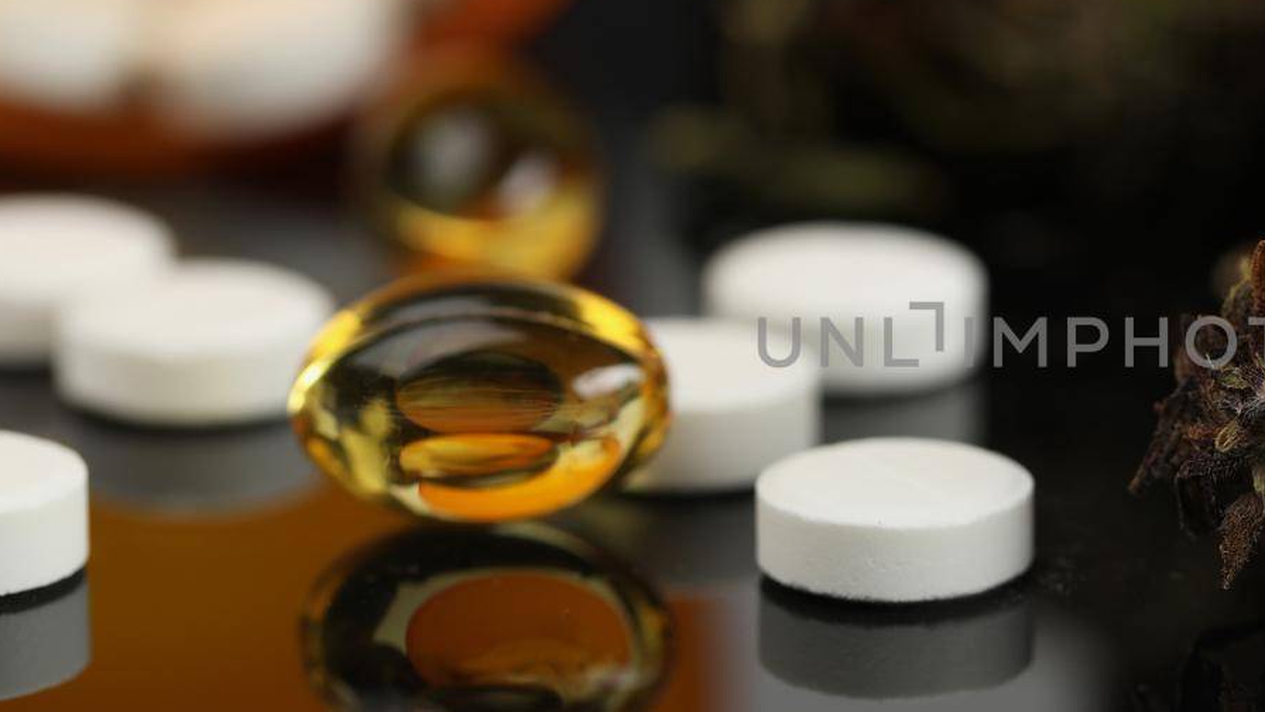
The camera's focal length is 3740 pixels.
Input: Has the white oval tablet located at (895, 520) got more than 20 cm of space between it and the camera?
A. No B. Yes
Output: A.
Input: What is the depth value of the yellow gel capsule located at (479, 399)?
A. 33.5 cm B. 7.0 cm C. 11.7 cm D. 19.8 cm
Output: C.
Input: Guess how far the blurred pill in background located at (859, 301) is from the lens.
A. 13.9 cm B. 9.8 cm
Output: A.
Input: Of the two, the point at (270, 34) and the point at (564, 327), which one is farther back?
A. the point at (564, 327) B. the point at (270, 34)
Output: B.
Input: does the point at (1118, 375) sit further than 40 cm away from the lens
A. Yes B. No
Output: B.
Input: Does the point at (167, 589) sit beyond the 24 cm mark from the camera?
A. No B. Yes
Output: A.
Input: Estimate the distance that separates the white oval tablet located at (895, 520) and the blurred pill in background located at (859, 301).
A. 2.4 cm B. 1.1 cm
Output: A.
